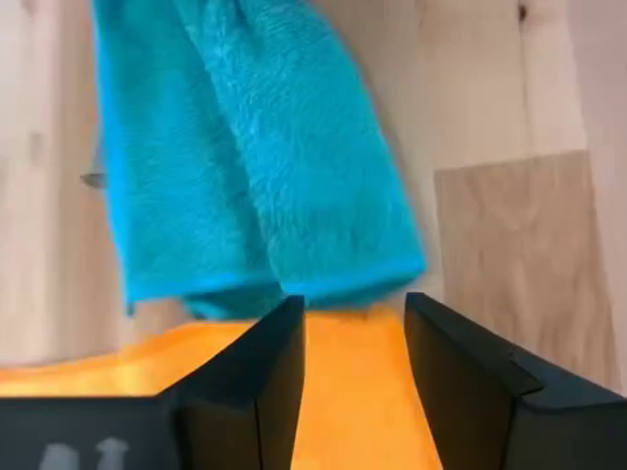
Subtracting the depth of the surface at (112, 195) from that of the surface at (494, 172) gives -32 millimeters.
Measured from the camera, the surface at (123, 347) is 182 millimeters away.
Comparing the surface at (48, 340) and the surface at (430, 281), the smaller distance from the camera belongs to the surface at (430, 281).
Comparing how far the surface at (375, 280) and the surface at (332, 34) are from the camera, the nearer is the surface at (375, 280).
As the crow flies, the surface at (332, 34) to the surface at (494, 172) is 79 millimeters.
